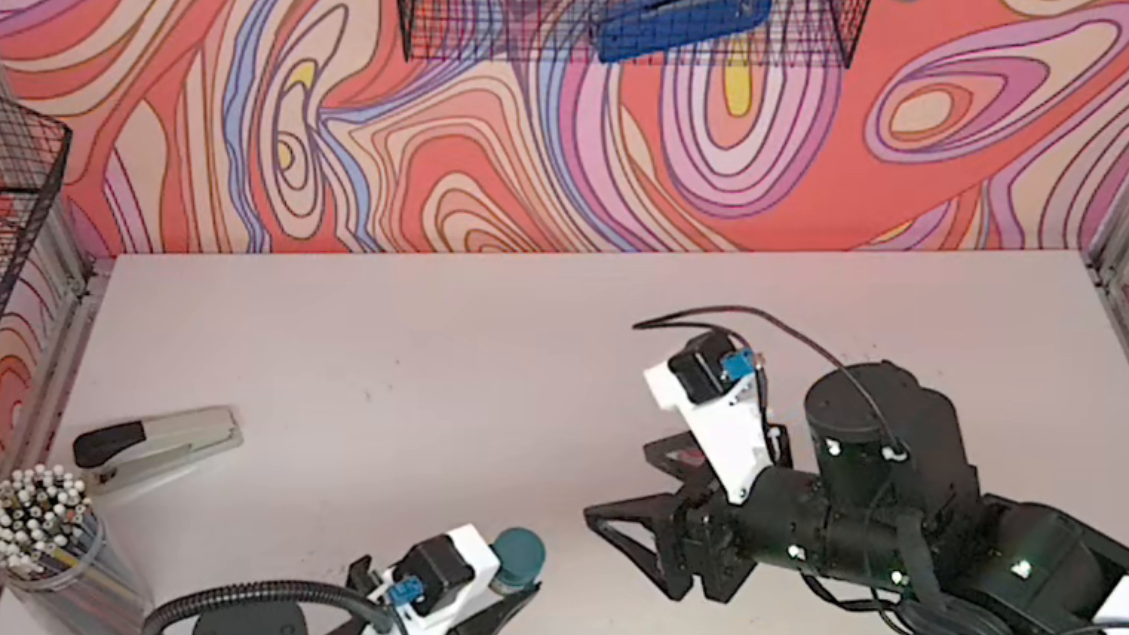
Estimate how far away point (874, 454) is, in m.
0.521
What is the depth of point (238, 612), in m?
0.556
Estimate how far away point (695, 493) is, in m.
0.616
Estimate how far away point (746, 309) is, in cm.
51.8
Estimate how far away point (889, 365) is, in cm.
56.6
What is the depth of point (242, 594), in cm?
48.1
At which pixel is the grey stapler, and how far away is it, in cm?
(180, 439), 104.9 cm
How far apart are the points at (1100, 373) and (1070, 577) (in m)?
0.712
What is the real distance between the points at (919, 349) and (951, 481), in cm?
65.3
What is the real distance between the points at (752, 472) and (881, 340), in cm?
59.3
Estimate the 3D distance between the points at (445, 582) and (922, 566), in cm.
23.7
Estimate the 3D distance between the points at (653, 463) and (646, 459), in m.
0.006
